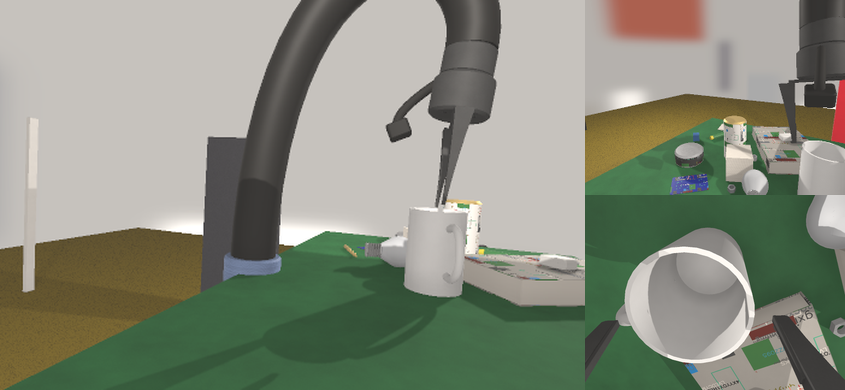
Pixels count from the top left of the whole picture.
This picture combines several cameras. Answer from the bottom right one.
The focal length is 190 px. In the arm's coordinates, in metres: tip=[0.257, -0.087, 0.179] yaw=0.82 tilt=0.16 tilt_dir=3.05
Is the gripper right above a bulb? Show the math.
Bulb: at (827, 221)
Where the gripper would land: (713, 266)
Gap right in the image ≈ 0.094 m
Gap up in the image ≈ 0.047 m
Image right, in the arm's axes = (cos(yaw), sin(yaw)) = (cos(0.82), sin(0.82)) = (0.682, 0.731)
Image up, in the arm's axes = (-sin(yaw), cos(yaw)) = (-0.731, 0.682)
Move = gap right * image right + gap up * image up = 0.094 * (0.682, 0.731) + 0.047 * (-0.731, 0.682) = (0.030, 0.101) m
Goal = tip + move = (0.257, -0.087) + (0.030, 0.101) = (0.287, 0.014) m
Distance to move = sqrt(0.030^2 + 0.101^2) = 0.105 m
Lined up (within 0.02 m)? 0.105 >= 0.02, so no
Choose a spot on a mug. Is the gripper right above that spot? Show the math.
Mug: at (691, 298)
Where the gripper would land: (713, 266)
Gap right in the image ≈ -0.022 m
Gap up in the image ≈ -0.030 m
Image right, in the arm's axes = (cos(yaw), sin(yaw)) = (cos(0.82), sin(0.82)) = (0.682, 0.731)
Image up, in the arm's axes = (-sin(yaw), cos(yaw)) = (-0.731, 0.682)
Move = gap right * image right + gap up * image up = -0.022 * (0.682, 0.731) + (-0.030) * (-0.731, 0.682) = (0.007, -0.037) m
Goal = tip + move = (0.257, -0.087) + (0.007, -0.037) = (0.264, -0.124) m
Distance to move = sqrt(0.007^2 + (-0.037)^2) = 0.038 m
Lined up (within 0.02 m)? 0.038 >= 0.02, so no
